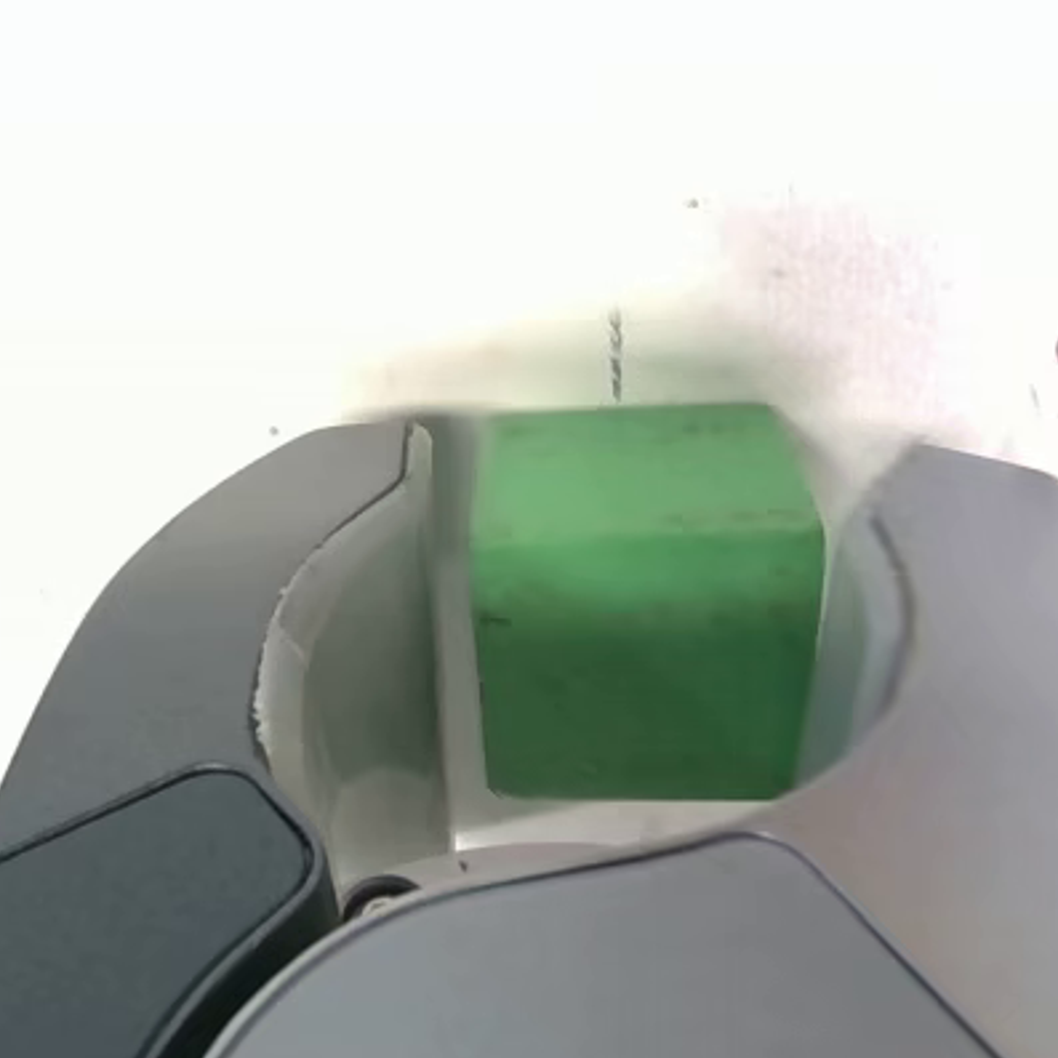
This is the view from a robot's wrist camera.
Do you know how wide the green cube is?
Answer: around 3.8 centimeters
Please report the distance between the lens and the green cube.
Answer: around 11.5 centimeters
